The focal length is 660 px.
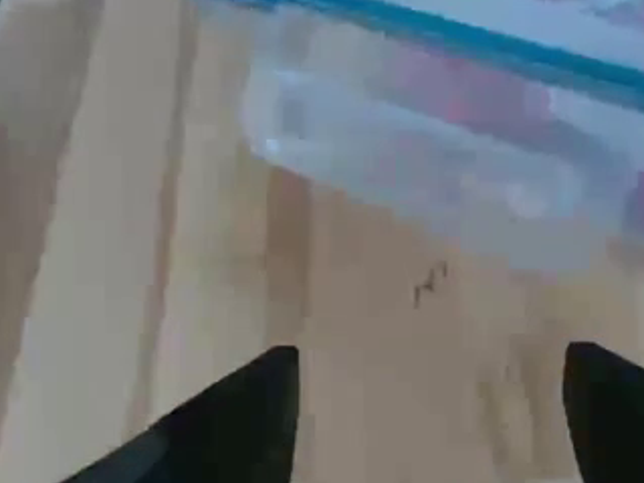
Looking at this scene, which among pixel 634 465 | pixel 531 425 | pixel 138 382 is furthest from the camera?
pixel 138 382

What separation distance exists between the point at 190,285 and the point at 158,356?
23 millimetres

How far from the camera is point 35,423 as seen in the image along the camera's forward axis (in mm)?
184

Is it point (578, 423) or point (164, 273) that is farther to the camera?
point (164, 273)

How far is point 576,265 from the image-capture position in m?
0.175

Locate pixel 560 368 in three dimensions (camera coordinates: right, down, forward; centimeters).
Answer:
(6.1, 3.2, 16.1)

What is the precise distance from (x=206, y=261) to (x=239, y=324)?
2.5 cm

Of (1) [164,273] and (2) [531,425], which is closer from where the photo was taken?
(2) [531,425]

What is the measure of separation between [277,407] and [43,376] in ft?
0.423

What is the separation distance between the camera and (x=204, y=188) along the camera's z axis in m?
0.219

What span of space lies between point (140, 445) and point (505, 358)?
117 mm

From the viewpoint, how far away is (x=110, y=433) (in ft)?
0.584

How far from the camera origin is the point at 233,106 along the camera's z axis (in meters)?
0.238

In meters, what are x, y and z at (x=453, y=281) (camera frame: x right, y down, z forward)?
(0.037, 0.011, 0.181)

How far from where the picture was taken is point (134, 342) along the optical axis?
0.192 m

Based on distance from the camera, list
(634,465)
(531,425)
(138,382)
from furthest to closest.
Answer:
(138,382), (531,425), (634,465)

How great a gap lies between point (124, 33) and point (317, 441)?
7.49 inches

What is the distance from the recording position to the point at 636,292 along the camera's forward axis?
16.7 cm

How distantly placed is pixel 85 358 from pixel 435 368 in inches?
3.93

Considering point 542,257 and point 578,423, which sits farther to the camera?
point 542,257

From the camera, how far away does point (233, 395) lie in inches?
3.30

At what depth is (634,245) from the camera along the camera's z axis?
0.574 ft

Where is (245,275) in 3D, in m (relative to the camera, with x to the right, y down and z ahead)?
(-0.022, 0.010, 0.197)
